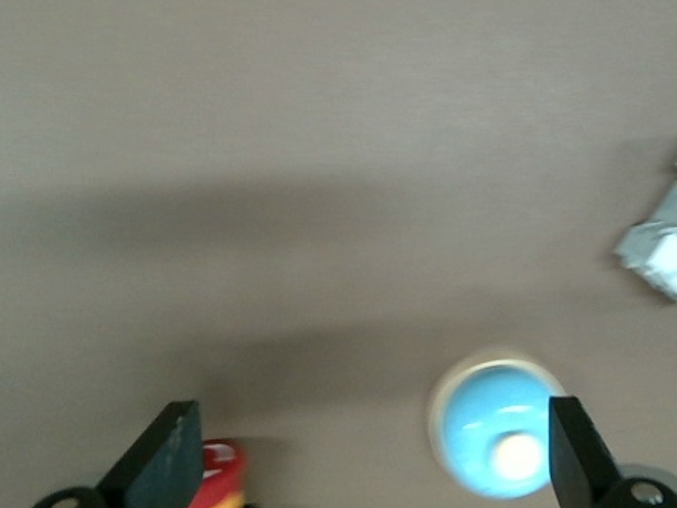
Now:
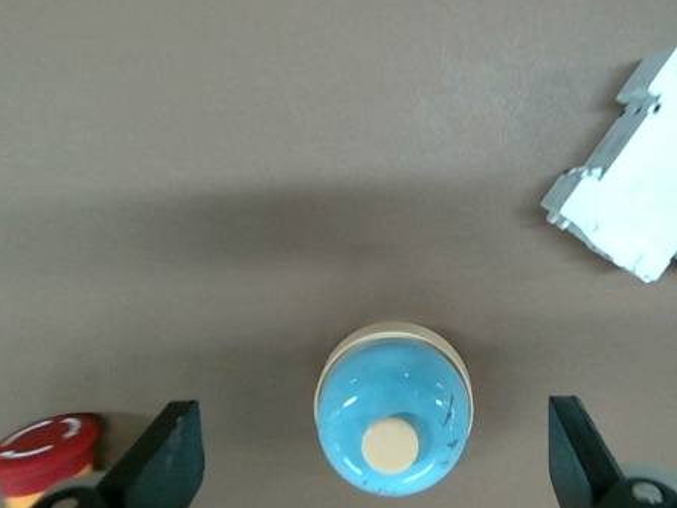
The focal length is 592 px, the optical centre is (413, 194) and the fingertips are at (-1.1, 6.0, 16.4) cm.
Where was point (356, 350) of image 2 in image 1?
[471, 378]
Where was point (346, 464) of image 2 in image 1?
[471, 472]
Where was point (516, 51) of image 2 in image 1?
[586, 117]
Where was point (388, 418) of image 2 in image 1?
[508, 436]
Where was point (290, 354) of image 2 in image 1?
[407, 377]
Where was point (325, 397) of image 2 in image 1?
[450, 416]
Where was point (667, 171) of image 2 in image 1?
out of view
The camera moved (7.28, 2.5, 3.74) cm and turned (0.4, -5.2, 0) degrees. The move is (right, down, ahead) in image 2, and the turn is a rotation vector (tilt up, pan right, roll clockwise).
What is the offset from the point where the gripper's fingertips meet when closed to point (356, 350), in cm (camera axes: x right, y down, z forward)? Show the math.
In image 1: (471, 378)
Lens distortion: small
With the camera's turn undone = (471, 378) rotated by (-0.4, 5.2, 0) degrees = (526, 385)
Disparity in x = 526 - 356 = 170 px
Pixels from centre = 526 - 413 = 113 px
Depth = (focal length * move right - pixels from centre * move ahead) / disparity = (592 * 7.28 - 113 * 3.74) / 170 = (4309.76 - 422.62) / 170 = 3887.14 / 170 = 22.9 cm
Right of the camera = (x - centre x) * depth / focal length = (356 - 413) * 22.9 / 592 = -2.2 cm
Down from the camera = (y - centre y) * depth / focal length = (350 - 194) * 22.9 / 592 = 6.0 cm
Offset = (right, down, depth) - fingertips = (-2.2, 6.0, 22.9) - (-1.1, 6.0, 16.4) = (-1.1, 0.0, 6.5) cm
Would the fingertips close on that exact spot? no
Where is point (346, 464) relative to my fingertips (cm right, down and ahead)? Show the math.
In image 1: (471, 472)
Lens distortion: small
With the camera's turn undone = (471, 472) rotated by (-0.4, 5.2, 0) degrees = (526, 481)
Disparity in x = 526 - 346 = 180 px
Pixels from centre = 526 - 413 = 113 px
Depth = (focal length * move right - pixels from centre * move ahead) / disparity = (592 * 7.28 - 113 * 3.74) / 180 = (4309.76 - 422.62) / 180 = 3887.14 / 180 = 21.6 cm
Right of the camera = (x - centre x) * depth / focal length = (346 - 413) * 21.6 / 592 = -2.4 cm
Down from the camera = (y - centre y) * depth / focal length = (464 - 194) * 21.6 / 592 = 9.9 cm
Offset = (right, down, depth) - fingertips = (-2.4, 9.9, 21.6) - (-1.1, 6.0, 16.4) = (-1.3, 3.9, 5.2) cm
Would the fingertips close on that exact spot? no
